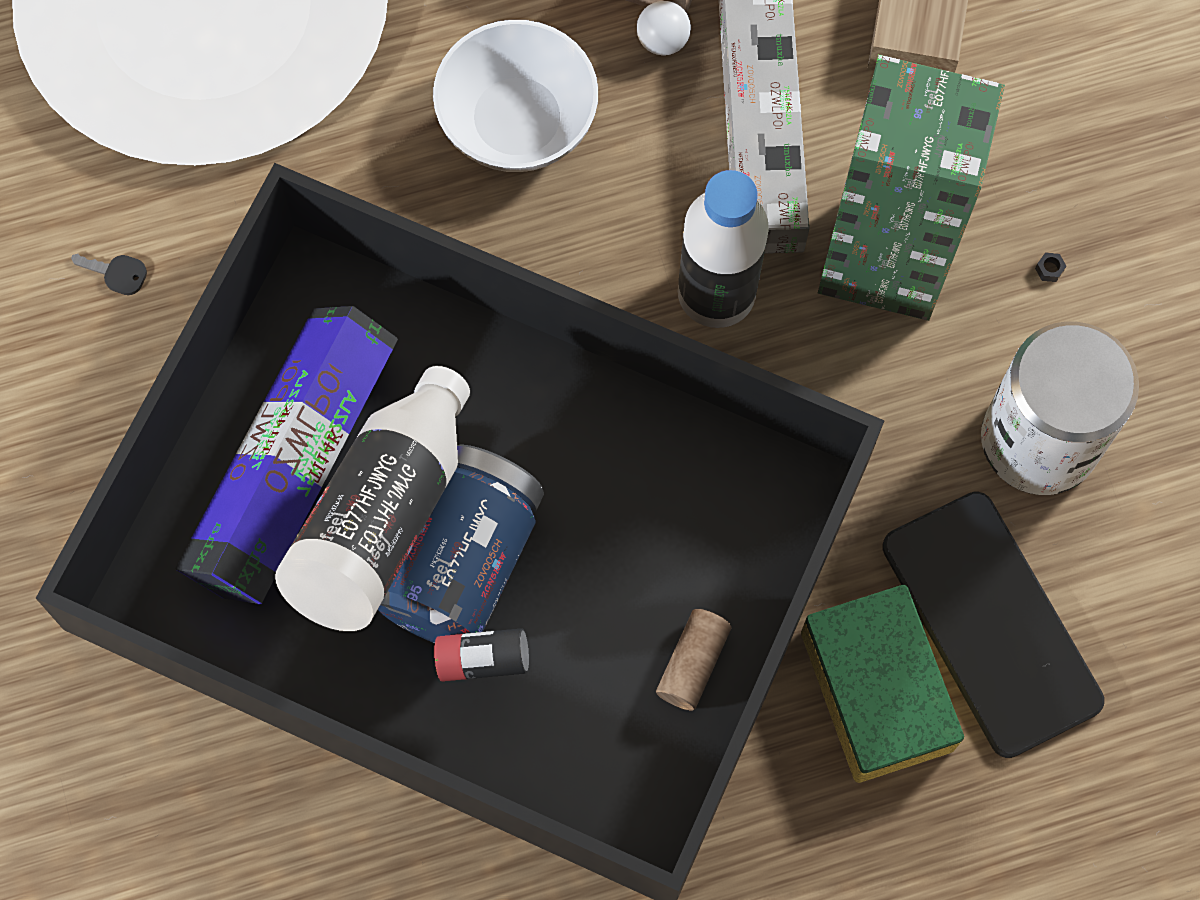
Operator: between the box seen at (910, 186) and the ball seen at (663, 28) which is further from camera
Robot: The ball
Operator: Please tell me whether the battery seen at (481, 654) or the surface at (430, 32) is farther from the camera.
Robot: The surface at (430, 32)
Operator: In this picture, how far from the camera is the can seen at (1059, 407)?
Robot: 4.3 feet
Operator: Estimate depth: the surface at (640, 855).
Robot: 4.3 feet
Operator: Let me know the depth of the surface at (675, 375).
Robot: 4.6 feet
